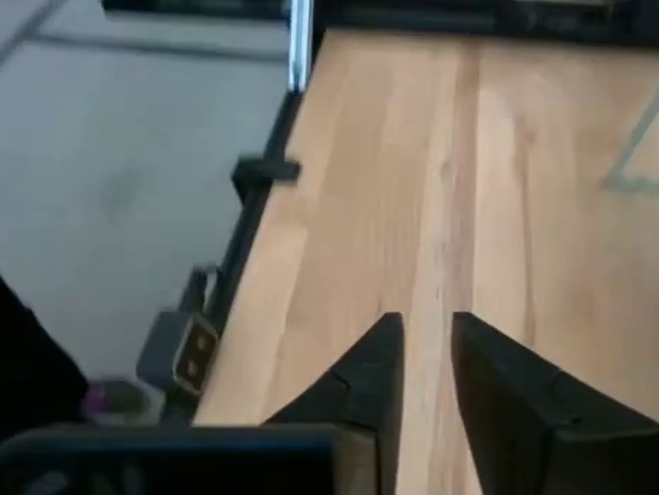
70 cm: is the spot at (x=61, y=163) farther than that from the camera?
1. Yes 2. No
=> 1. Yes
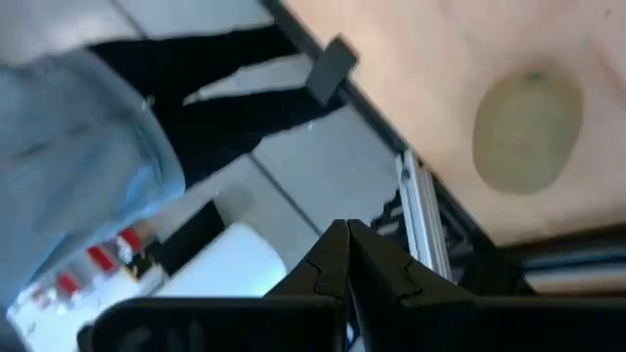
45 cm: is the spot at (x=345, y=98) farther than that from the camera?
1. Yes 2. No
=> 2. No
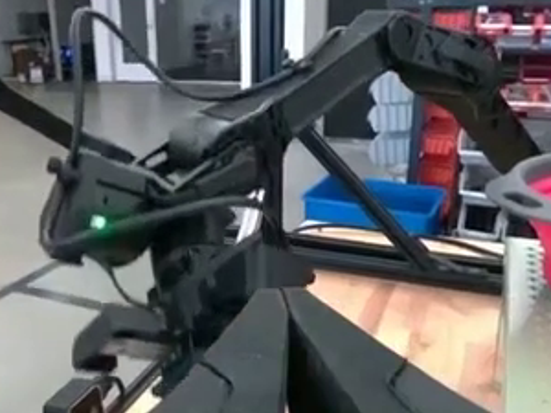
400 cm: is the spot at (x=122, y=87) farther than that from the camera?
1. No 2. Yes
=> 2. Yes
